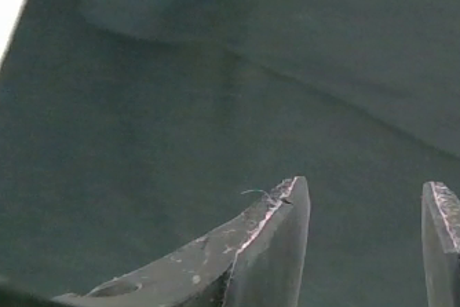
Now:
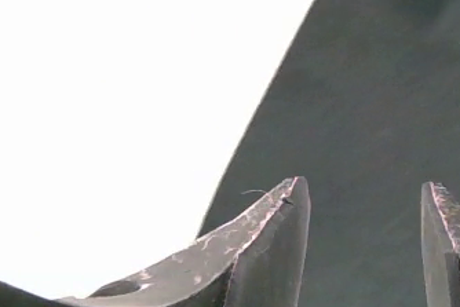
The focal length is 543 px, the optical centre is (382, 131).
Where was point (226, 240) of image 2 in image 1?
on the gripper
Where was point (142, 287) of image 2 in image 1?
on the gripper
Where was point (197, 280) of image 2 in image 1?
on the gripper
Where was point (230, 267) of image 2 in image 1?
on the gripper
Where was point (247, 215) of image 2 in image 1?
on the gripper
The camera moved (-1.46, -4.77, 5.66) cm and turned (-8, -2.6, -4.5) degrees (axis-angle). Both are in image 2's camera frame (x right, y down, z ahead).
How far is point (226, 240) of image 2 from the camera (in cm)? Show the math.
Match in image 1: it moves with the camera, so can't triangulate
Estimated depth ≈ 10.0 cm
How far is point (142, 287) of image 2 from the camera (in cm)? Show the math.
Match in image 1: it moves with the camera, so can't triangulate
Estimated depth ≈ 7.6 cm
